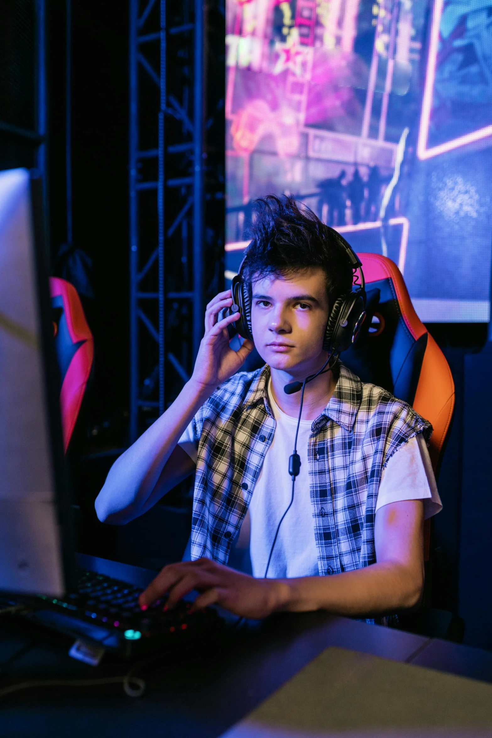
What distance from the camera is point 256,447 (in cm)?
124

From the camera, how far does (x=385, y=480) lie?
3.51ft

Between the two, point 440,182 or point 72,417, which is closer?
point 72,417

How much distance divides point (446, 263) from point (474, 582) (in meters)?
1.16

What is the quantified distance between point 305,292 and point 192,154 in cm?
250

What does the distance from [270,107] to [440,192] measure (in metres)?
0.98

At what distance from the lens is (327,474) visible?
1159 mm

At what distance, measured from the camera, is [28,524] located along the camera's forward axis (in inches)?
20.1

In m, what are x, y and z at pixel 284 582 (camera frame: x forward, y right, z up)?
(0.74, 0.05, -0.27)

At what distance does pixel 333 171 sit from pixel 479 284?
0.83m

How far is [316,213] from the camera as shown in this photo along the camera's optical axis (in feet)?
8.75

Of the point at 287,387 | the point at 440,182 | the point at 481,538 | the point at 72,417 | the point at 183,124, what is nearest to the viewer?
the point at 287,387

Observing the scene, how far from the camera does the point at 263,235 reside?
121 cm

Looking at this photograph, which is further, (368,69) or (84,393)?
(368,69)

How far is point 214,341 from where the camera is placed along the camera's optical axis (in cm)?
121

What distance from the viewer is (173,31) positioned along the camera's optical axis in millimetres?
3158

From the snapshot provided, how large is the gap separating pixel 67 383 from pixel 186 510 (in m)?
1.76

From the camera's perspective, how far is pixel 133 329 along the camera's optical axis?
11.0 feet

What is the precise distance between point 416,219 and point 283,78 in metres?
0.98

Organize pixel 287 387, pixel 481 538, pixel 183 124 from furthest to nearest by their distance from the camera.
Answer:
pixel 183 124 > pixel 481 538 > pixel 287 387

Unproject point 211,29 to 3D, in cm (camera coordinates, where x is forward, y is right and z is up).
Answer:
(314, -18, 179)

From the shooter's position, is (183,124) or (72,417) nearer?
(72,417)

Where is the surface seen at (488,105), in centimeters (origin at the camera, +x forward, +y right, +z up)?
(218, 89, 97)
